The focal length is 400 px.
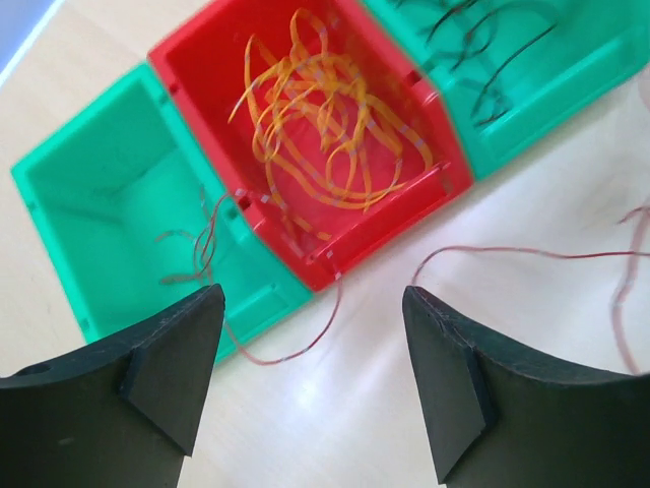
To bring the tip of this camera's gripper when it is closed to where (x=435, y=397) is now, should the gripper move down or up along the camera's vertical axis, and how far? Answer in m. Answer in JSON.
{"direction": "down", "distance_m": 0.025}

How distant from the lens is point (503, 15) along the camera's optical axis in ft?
0.90

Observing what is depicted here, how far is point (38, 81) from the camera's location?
371mm

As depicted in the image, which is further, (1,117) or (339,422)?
(1,117)

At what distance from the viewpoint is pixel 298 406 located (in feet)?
0.90

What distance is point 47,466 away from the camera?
0.06m

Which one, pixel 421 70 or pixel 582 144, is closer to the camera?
pixel 421 70

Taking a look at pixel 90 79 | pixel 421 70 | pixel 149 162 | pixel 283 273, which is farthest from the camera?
pixel 90 79

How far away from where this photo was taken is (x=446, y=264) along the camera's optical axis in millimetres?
264

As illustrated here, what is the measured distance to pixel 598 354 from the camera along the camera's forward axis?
0.775ft

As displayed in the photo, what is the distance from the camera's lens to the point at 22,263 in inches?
13.65

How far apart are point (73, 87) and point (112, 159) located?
13.0cm

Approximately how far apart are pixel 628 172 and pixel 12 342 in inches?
19.17

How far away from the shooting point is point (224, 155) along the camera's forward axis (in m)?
0.23

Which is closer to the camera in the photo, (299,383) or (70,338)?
(299,383)

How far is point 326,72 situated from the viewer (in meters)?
0.29

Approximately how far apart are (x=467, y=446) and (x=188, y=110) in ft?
0.74

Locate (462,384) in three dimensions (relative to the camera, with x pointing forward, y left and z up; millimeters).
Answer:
(88, -30, -30)

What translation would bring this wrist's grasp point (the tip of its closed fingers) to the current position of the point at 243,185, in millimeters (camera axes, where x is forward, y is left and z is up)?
(71, 41, 52)

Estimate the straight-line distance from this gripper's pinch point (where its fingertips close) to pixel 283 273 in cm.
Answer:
9.0

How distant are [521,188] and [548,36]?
0.11 meters

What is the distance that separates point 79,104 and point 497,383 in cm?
41.3

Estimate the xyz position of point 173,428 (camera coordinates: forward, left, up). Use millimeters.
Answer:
(104, 41, -47)

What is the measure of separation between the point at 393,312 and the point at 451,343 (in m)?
0.17

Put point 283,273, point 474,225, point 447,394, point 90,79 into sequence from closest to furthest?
1. point 447,394
2. point 283,273
3. point 474,225
4. point 90,79

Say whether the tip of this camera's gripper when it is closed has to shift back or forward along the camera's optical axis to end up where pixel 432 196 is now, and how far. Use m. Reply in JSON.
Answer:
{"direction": "forward", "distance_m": 0.088}

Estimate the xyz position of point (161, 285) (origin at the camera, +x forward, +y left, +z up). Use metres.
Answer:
(0.307, 0.129, -0.028)
